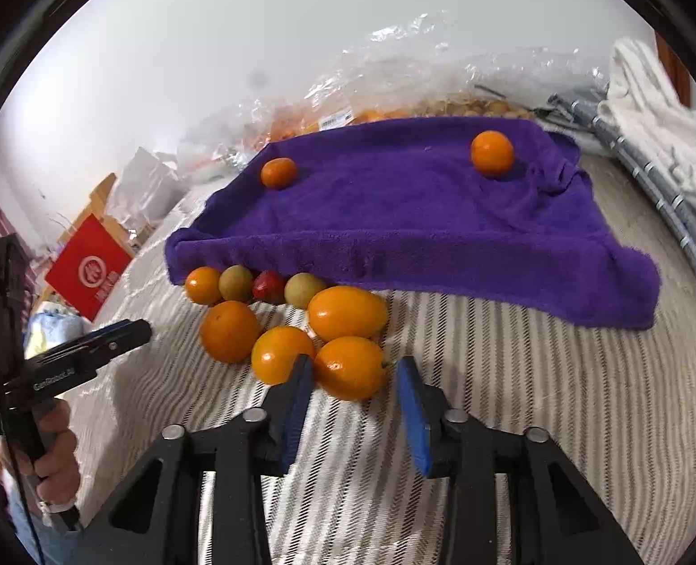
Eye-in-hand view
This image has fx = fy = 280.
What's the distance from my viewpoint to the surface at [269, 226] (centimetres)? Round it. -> 25 cm
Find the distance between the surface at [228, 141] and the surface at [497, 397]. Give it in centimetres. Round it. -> 49 cm
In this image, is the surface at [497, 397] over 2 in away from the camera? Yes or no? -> yes
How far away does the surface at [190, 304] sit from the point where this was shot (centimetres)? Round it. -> 22 cm
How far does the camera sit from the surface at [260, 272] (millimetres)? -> 193 mm
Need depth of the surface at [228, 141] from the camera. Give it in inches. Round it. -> 15 in
